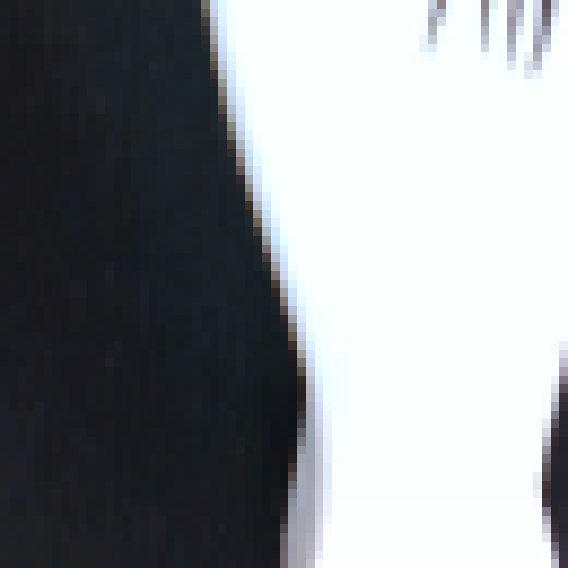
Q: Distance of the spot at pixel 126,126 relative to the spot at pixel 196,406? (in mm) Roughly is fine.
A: 21
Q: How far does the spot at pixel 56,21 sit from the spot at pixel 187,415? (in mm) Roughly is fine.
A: 30
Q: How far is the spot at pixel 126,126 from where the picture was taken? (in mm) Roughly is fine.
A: 86
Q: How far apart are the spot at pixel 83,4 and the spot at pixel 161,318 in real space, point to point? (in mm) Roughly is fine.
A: 22
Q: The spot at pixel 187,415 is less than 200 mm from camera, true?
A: yes
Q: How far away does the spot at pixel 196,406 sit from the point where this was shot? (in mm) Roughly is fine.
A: 97
